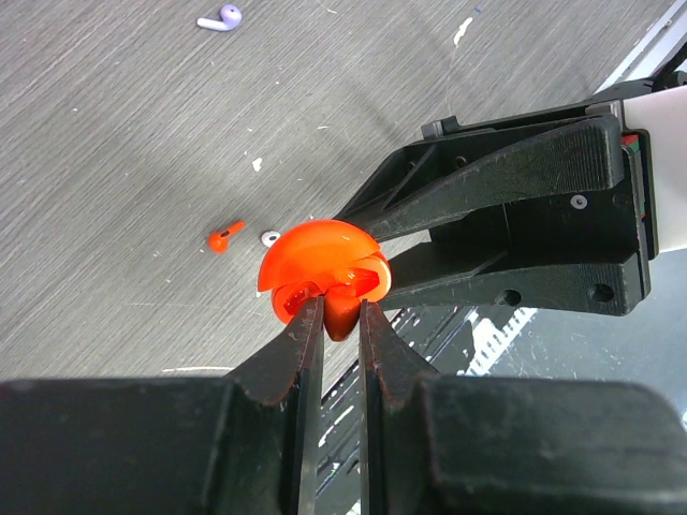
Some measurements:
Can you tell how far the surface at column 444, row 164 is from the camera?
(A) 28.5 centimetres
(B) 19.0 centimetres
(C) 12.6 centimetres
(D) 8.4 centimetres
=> (B) 19.0 centimetres
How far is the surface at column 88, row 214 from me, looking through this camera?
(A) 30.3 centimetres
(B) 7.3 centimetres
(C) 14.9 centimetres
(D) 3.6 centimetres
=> (A) 30.3 centimetres
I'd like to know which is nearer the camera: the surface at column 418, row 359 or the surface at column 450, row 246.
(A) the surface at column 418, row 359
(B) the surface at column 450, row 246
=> (A) the surface at column 418, row 359
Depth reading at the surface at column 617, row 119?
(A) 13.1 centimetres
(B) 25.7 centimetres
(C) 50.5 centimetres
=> (A) 13.1 centimetres
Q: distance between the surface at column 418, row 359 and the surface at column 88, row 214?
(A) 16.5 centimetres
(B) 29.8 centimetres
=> (B) 29.8 centimetres
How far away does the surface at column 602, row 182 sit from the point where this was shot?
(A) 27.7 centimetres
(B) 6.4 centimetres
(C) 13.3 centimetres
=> (C) 13.3 centimetres
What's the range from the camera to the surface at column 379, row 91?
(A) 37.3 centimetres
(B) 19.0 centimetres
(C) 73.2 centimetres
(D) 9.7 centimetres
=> (A) 37.3 centimetres
